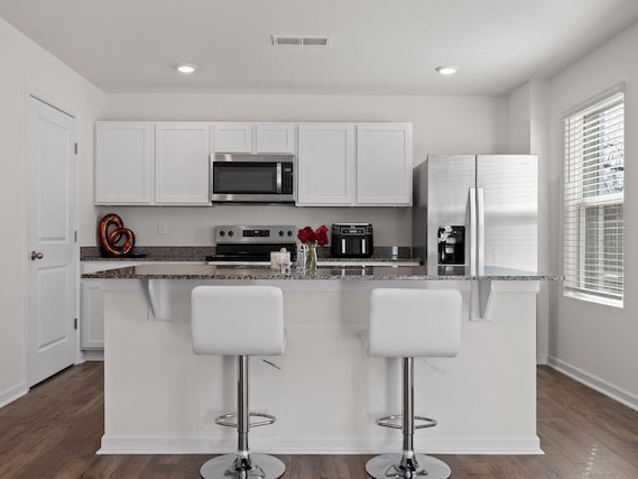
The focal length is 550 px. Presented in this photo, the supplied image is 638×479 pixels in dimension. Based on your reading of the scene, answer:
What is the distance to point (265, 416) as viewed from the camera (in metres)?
2.59

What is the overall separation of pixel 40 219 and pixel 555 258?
13.3 feet

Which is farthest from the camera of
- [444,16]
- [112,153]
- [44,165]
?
[112,153]

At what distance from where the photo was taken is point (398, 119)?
5287 millimetres

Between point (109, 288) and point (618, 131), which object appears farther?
point (618, 131)

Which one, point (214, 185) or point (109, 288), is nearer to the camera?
point (109, 288)

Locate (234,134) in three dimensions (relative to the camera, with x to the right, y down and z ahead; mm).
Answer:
(-766, -960, 4976)

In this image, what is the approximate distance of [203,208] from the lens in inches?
210

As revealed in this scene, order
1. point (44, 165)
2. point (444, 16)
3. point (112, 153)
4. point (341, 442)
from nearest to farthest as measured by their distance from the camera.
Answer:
point (341, 442) → point (444, 16) → point (44, 165) → point (112, 153)

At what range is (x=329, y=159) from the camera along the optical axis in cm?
498

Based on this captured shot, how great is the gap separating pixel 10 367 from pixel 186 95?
289 cm

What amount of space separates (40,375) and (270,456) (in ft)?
7.39

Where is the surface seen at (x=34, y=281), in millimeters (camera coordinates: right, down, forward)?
(-2010, 293, 3875)

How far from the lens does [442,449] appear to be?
2.68 m

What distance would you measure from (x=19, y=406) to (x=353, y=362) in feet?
7.32

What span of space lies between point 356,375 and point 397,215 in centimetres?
283

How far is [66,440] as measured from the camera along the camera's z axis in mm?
2876

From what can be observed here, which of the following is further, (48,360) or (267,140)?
(267,140)

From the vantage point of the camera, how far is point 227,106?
5254 mm

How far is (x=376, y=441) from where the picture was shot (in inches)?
106

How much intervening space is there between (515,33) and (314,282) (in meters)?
2.28

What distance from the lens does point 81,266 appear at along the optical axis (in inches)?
184

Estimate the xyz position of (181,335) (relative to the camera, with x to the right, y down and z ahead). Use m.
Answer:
(-0.68, 0.48, 2.72)
